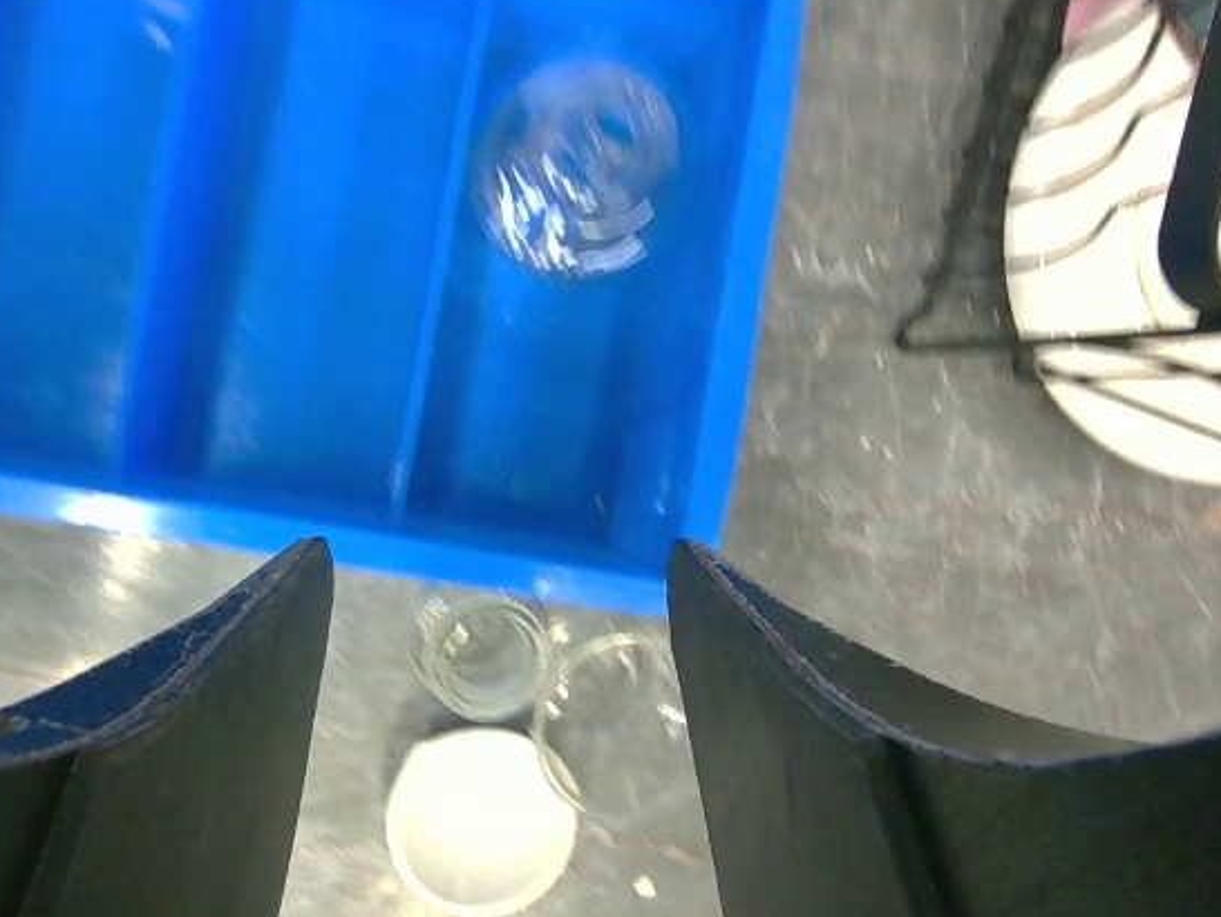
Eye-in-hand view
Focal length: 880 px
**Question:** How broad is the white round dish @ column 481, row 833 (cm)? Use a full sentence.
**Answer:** The breadth of the white round dish @ column 481, row 833 is about 5.9 cm.

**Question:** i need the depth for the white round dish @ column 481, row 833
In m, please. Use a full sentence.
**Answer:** The white round dish @ column 481, row 833 appears at a camera distance of 0.310 m.

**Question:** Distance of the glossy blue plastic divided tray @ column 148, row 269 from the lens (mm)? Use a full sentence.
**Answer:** From where the picture was taken, the glossy blue plastic divided tray @ column 148, row 269 is about 250 mm away.

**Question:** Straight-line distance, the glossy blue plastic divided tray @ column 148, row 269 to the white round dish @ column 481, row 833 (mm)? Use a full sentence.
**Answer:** The Euclidean distance from the glossy blue plastic divided tray @ column 148, row 269 to the white round dish @ column 481, row 833 measures 219 mm.

